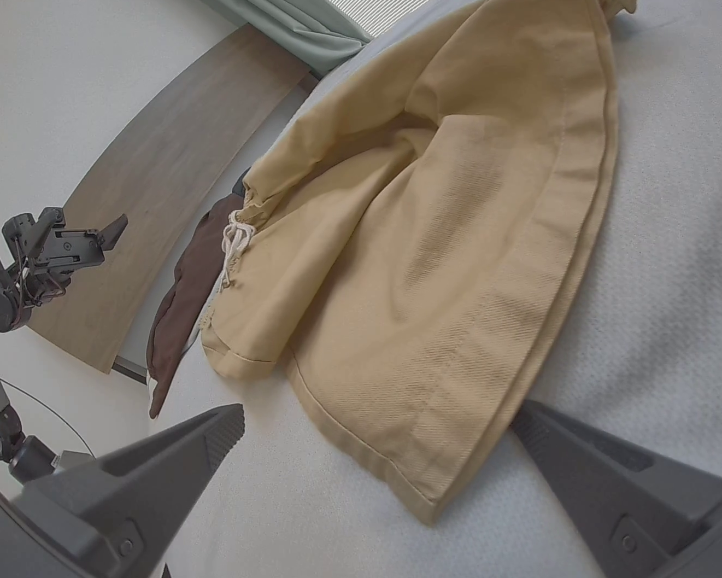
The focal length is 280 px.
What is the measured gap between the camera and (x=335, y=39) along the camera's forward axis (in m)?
0.906

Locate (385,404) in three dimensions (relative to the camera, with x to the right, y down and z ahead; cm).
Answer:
(0.9, 4.2, 9.9)

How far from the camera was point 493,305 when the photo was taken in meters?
0.088

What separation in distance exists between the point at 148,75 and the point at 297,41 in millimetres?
624

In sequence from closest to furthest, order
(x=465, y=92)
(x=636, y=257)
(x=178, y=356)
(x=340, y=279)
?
(x=636, y=257)
(x=465, y=92)
(x=340, y=279)
(x=178, y=356)

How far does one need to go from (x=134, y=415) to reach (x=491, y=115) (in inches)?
44.57

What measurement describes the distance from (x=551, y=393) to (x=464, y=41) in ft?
0.515

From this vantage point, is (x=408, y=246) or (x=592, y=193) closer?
(x=592, y=193)

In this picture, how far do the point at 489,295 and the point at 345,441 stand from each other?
79 millimetres

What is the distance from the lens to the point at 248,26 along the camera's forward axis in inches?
36.72

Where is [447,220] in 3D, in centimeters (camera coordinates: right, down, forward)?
(3.8, -2.9, 11.7)

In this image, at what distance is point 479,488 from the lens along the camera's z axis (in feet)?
0.219

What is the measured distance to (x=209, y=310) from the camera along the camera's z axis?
13.32 inches

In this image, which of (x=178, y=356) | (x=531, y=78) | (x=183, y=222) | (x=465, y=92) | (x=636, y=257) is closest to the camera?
(x=636, y=257)

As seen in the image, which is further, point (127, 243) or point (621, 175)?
point (127, 243)

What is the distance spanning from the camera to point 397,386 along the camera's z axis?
0.324 ft

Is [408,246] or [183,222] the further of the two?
[183,222]

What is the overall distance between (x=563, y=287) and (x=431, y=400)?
5.4cm

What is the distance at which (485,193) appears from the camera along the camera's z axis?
0.361ft

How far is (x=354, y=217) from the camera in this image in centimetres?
17.0

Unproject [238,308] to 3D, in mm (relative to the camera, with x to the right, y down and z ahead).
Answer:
(-122, 21, 272)

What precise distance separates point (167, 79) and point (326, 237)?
1.265 m

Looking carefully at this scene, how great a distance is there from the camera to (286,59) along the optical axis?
3.455 feet
